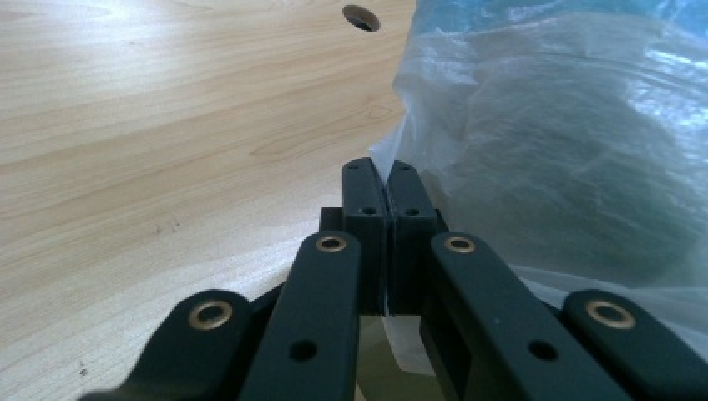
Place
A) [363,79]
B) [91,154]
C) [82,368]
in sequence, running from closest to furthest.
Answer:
[82,368] → [91,154] → [363,79]

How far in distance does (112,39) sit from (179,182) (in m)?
0.14

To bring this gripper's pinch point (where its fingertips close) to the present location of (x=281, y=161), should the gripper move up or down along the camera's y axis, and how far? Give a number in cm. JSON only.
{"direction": "up", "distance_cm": 2.6}

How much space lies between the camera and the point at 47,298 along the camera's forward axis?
181mm

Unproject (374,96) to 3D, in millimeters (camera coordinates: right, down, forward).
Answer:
(21, -105, 364)

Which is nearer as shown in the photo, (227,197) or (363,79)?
(227,197)

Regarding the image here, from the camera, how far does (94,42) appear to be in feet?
0.89

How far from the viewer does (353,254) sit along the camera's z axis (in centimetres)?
7.3

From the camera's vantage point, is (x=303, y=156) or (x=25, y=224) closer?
(x=25, y=224)

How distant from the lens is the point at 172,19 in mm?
316

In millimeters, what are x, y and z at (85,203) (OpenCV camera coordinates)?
(-158, 1, 211)

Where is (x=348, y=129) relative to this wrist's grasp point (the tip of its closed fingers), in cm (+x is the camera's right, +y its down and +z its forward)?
(-1.0, -5.9, 21.7)

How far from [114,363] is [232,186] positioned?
12.2cm

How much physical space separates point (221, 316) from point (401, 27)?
0.47 m

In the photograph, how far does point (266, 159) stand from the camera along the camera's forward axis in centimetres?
27.5

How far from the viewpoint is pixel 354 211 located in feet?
0.29

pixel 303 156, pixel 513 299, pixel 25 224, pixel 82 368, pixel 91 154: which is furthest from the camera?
pixel 303 156

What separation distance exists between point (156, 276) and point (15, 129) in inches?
5.00

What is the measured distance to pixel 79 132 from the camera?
0.23 m

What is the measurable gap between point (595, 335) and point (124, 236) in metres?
0.23

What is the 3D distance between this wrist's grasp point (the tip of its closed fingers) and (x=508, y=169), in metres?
0.04

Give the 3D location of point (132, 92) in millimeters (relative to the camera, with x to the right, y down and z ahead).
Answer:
(-161, -78, 261)

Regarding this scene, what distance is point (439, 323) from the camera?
0.258 feet

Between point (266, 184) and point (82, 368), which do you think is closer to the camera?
point (82, 368)

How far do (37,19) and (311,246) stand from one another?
1.064 ft

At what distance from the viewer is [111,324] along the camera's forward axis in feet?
0.61

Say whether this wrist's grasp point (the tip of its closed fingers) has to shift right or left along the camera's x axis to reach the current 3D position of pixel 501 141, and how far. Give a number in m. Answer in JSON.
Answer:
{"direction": "right", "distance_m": 0.043}
